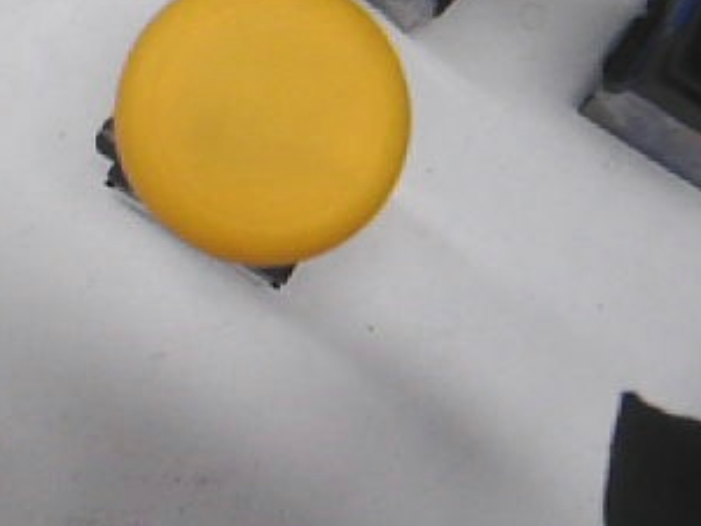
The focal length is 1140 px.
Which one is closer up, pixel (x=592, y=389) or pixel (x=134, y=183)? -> pixel (x=134, y=183)
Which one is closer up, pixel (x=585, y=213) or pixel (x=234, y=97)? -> pixel (x=234, y=97)
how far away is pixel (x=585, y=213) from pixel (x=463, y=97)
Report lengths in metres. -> 0.032
